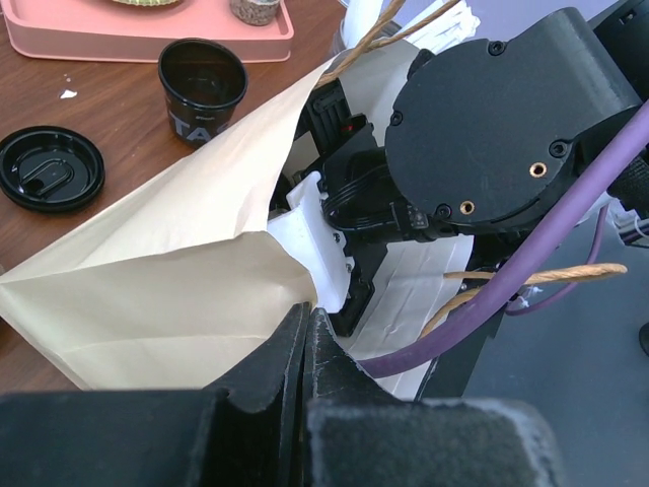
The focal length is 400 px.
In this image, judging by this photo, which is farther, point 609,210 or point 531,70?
point 609,210

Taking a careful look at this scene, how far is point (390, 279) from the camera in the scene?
272 mm

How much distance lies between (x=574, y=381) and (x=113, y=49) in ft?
2.461

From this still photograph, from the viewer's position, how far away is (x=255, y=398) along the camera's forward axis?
0.067m

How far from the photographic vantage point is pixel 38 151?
390mm

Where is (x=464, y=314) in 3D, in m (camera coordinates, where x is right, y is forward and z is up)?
(0.039, 0.115, -0.020)

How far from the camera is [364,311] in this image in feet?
0.819

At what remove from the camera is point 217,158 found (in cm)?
16.6

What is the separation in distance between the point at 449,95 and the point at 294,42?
56.1cm

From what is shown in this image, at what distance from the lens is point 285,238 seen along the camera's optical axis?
0.545ft

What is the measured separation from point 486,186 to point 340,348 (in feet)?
0.215

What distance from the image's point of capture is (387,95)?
24.6 centimetres

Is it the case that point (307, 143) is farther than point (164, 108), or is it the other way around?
point (164, 108)

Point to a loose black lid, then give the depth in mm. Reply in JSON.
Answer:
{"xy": [49, 167], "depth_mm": 390}

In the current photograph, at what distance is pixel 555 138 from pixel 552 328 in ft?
1.853

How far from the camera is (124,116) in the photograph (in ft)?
1.510

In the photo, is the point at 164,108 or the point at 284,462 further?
the point at 164,108

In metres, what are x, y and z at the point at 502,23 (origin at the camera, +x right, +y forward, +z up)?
(0.272, 0.621, 0.354)
